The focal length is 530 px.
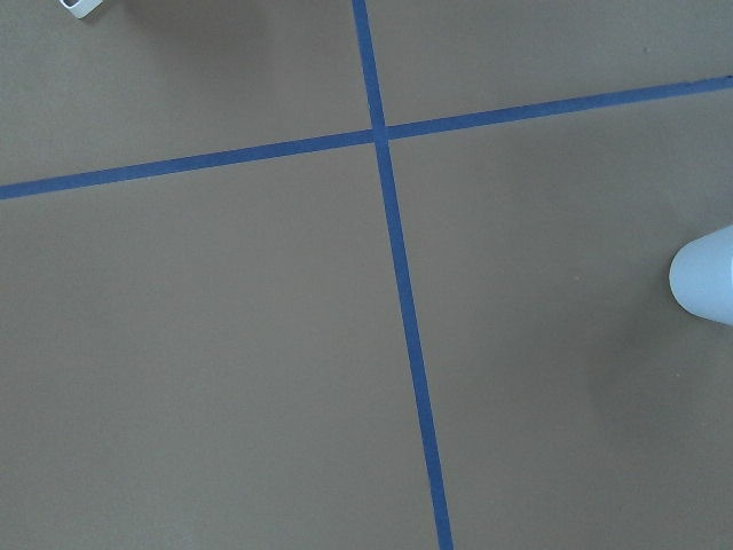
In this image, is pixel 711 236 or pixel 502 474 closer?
pixel 711 236

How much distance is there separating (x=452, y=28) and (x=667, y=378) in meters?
0.300

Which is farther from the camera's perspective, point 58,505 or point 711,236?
point 58,505

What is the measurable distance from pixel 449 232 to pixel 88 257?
0.261 metres

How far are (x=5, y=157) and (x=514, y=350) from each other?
0.394 metres

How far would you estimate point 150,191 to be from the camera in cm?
38.5

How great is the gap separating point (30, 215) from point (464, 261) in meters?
0.315

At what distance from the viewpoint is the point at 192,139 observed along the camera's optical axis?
386 mm

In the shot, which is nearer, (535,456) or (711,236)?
(711,236)

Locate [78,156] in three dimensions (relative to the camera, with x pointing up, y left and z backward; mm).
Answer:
(88, 209, -385)

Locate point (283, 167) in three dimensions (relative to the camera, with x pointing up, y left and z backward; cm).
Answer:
(8.0, 6.1, -38.7)

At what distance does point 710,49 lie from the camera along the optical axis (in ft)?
1.290

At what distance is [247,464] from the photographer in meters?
0.380

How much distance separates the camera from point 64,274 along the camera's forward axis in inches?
15.04

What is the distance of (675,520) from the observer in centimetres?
38.3

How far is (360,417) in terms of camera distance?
0.382m

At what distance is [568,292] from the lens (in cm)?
38.7

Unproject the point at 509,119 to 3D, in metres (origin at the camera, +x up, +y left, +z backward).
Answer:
(0.116, -0.104, -0.390)

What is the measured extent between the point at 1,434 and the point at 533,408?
0.381 m

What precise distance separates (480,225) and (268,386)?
0.631 feet

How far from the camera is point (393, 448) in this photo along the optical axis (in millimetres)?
382
